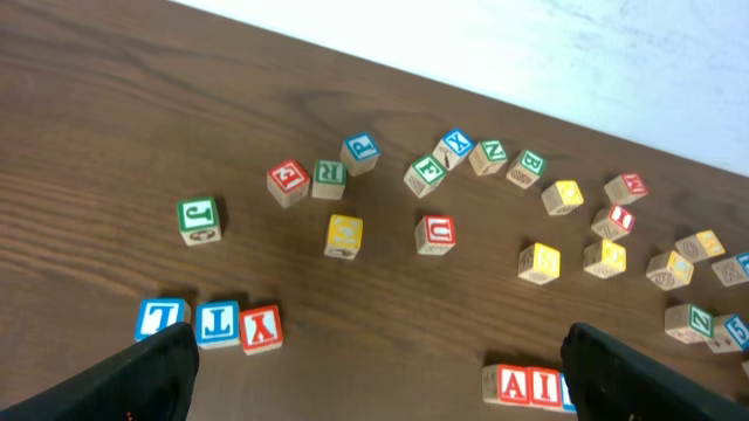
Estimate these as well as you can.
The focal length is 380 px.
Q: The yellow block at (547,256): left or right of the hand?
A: Right.
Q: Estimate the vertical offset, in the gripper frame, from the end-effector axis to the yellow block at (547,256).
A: Down by 143 mm.
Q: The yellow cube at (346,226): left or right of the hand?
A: Left.
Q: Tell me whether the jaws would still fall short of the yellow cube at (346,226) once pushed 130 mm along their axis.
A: Yes.
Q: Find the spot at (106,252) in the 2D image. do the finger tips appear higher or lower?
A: Lower.
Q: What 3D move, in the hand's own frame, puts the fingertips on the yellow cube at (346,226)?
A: Left by 28 mm, down by 96 mm, forward by 240 mm.
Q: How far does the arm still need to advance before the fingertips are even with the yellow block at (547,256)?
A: 261 mm.
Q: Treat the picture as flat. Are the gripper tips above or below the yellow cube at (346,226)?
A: Below.
